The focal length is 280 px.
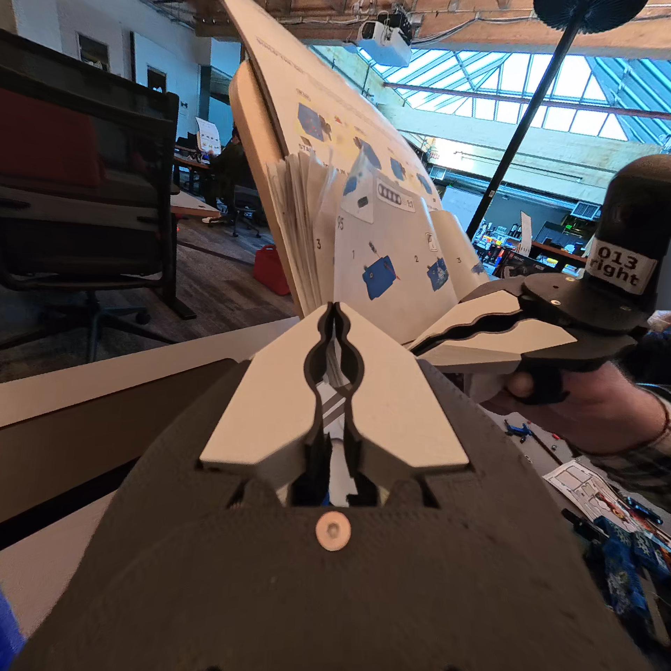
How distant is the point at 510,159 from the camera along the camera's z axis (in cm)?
140.6

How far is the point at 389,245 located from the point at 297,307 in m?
0.085

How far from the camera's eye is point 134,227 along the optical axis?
101.7 cm

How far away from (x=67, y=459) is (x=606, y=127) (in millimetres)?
7468

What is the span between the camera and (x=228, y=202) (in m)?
3.553

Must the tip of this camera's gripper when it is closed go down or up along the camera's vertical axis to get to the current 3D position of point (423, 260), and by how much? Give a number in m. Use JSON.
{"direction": "up", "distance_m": 0.045}

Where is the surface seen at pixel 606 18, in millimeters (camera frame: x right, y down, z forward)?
(1131, -1324, 1175)

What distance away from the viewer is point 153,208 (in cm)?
102.6

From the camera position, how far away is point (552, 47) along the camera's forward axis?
311.4 centimetres

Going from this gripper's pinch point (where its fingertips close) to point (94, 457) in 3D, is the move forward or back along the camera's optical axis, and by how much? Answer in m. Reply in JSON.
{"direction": "forward", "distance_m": 0.099}

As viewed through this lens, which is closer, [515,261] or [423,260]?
[423,260]

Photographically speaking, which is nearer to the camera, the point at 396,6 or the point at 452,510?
the point at 452,510

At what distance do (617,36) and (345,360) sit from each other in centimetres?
490.2

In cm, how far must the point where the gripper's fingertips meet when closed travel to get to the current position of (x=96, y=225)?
118.4

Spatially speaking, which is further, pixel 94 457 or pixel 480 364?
pixel 94 457

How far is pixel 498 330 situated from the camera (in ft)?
0.667

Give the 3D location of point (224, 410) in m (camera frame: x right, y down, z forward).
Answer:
(-0.030, 0.020, 0.077)

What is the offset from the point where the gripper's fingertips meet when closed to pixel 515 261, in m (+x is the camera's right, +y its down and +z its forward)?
(1.161, -0.461, 1.663)

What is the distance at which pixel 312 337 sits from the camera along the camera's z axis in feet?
0.348

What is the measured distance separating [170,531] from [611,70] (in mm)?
6598

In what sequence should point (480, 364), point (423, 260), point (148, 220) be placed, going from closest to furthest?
1. point (480, 364)
2. point (423, 260)
3. point (148, 220)

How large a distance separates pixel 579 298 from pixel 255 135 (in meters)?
0.237

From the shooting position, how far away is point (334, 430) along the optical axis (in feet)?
1.141

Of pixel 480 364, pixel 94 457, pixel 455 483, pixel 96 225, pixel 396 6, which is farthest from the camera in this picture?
pixel 396 6

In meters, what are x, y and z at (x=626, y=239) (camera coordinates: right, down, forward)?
(0.181, -0.060, 0.175)

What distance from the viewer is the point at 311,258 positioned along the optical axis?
153 mm

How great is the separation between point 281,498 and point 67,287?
4.199 ft
